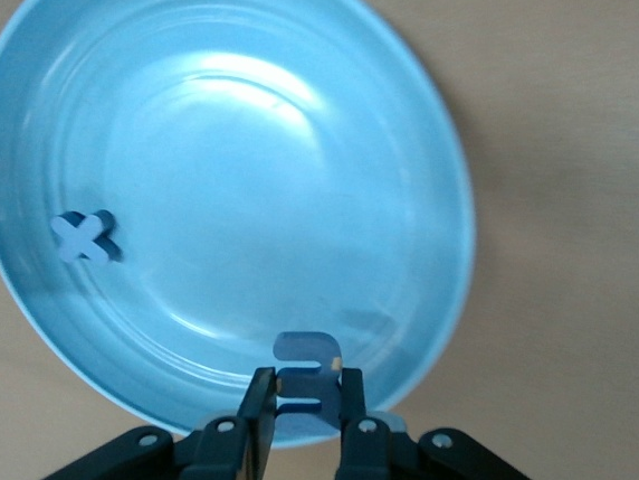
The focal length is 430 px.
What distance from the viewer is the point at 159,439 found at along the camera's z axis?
4.35 inches

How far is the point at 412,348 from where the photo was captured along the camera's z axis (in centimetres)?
17.0

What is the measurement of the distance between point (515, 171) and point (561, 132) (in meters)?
0.020

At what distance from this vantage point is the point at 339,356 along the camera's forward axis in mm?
149

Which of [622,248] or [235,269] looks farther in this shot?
[235,269]

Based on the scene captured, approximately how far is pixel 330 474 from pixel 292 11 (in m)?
0.216

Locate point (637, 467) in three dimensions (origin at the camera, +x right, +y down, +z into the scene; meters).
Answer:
(0.143, 0.102, 0.188)

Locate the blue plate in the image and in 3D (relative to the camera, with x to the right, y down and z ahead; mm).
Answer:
(420, 140), at (34, -33, 145)

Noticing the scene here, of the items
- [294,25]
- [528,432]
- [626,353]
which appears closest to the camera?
[294,25]

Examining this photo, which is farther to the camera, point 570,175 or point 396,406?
point 396,406

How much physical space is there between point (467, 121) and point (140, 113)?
0.422 ft

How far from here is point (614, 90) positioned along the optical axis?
0.143 metres

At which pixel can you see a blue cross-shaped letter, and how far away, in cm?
(84, 237), 19.8 cm

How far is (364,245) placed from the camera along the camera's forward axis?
6.81 inches

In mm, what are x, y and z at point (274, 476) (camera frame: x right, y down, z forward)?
(-25, 129, 235)

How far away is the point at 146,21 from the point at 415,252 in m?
0.130

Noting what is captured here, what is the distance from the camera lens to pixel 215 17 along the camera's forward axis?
6.02 inches

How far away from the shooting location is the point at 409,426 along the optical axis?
206mm

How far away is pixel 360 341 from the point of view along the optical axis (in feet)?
0.604
